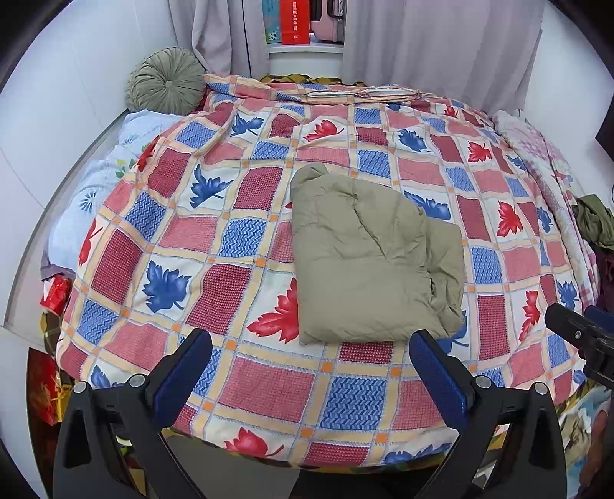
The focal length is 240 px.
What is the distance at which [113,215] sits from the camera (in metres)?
0.41

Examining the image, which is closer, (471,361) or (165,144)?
(471,361)

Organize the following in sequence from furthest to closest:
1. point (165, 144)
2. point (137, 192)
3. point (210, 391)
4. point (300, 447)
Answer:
1. point (165, 144)
2. point (137, 192)
3. point (210, 391)
4. point (300, 447)

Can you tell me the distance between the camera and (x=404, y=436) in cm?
29.1

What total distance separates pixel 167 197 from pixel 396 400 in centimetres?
68.4

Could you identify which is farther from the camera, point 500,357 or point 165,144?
point 165,144

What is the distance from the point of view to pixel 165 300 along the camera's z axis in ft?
1.45

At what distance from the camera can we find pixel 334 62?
2.832 ft

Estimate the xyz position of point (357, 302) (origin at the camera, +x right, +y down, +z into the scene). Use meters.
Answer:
(0.068, 0.057, 0.330)

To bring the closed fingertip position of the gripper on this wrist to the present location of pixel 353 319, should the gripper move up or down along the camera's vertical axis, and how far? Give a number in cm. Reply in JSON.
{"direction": "down", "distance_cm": 4.5}

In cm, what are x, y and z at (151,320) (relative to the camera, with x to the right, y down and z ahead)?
(-33.8, 12.3, 41.6)

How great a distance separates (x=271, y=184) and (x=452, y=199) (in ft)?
1.66

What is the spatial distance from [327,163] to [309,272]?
0.36m

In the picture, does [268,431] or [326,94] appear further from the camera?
[326,94]

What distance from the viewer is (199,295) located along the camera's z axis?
0.44 meters

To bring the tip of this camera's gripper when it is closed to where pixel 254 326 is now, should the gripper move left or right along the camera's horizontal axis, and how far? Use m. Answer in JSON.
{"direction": "left", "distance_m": 0.098}

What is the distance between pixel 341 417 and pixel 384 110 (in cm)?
94.2

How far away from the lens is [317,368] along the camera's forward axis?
37.7 centimetres

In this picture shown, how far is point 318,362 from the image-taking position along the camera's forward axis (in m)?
0.38

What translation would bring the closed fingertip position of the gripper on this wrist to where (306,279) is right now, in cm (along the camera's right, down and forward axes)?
(-0.3, -0.8, 24.2)

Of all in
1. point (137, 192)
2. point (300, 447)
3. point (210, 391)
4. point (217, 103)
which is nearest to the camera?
point (300, 447)

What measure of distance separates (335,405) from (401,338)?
0.16 metres

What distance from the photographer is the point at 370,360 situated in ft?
1.25

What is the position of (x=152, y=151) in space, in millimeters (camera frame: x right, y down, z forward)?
(-450, -320, 516)

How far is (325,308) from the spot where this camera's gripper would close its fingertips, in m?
0.21

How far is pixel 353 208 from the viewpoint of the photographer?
40.2 centimetres

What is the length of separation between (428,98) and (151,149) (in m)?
1.11
